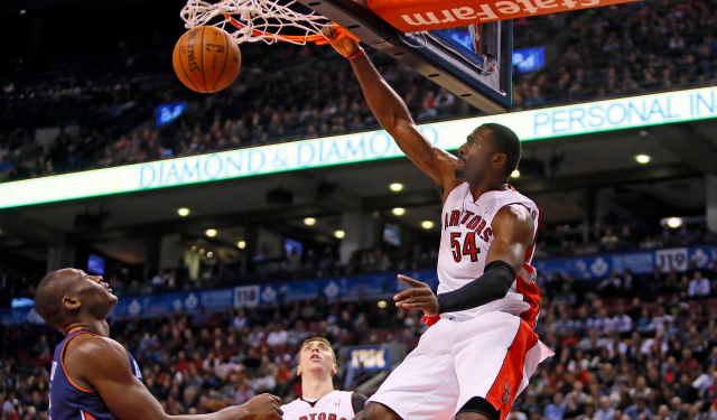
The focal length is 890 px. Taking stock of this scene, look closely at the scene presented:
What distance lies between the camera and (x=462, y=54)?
15.1 feet

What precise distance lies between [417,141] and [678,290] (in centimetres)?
1097

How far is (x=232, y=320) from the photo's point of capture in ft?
59.0

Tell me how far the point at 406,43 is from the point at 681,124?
12777 mm

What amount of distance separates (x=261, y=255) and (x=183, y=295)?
10.8 ft

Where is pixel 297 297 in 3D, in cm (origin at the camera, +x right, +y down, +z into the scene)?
(-126, 180, 1828)

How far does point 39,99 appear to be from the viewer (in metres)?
22.1

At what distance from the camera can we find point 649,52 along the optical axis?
16.4 m

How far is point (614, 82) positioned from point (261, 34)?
11.5 metres

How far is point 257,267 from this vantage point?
68.6ft

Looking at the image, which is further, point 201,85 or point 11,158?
point 11,158

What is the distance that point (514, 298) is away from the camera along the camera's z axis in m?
3.77

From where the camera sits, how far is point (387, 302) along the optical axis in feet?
55.3

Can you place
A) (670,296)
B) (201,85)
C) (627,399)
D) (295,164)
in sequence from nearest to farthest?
(201,85) → (627,399) → (670,296) → (295,164)

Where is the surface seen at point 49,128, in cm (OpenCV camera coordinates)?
(-740, -196, 2131)

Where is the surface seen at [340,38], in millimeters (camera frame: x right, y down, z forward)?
(-94, -869, 4504)

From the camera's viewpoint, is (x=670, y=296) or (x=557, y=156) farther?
(x=557, y=156)

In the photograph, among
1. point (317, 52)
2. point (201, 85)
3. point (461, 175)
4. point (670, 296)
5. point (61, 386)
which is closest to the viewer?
point (61, 386)

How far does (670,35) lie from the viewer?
1655 centimetres

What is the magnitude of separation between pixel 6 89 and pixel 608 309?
633 inches

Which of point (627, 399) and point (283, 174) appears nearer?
point (627, 399)

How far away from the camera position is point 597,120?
15000 millimetres

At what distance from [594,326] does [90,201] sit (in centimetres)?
1174
